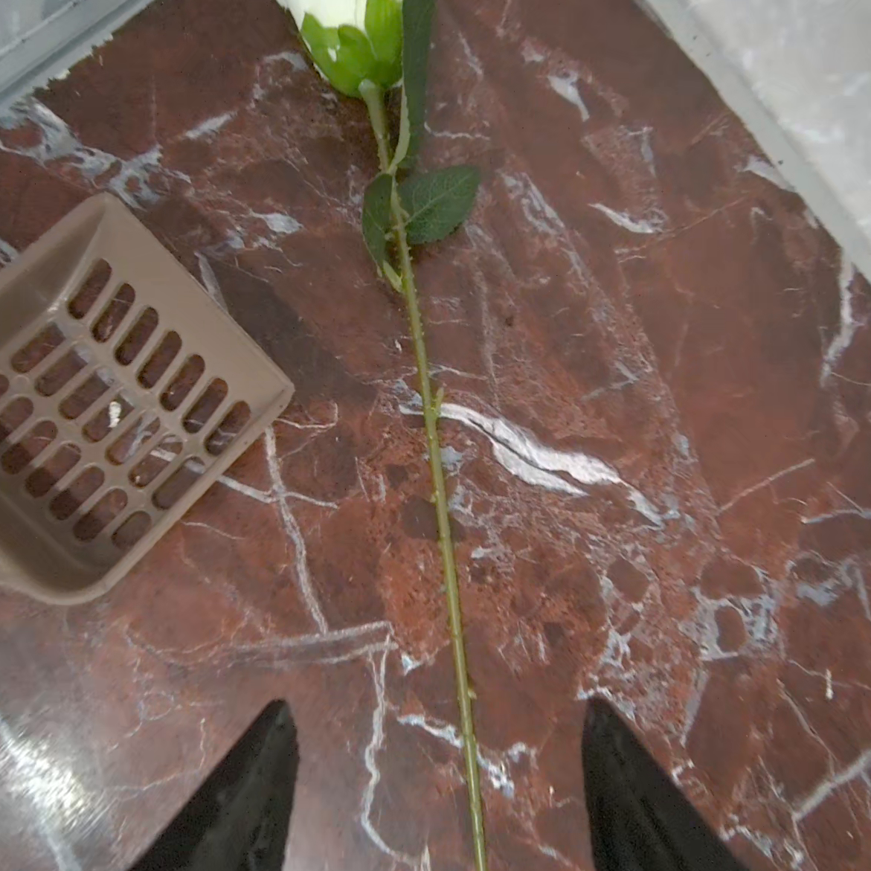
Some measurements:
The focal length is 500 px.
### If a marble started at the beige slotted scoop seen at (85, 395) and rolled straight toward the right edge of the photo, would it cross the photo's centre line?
Yes.

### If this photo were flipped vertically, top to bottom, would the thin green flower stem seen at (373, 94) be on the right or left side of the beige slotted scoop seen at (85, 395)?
Right.

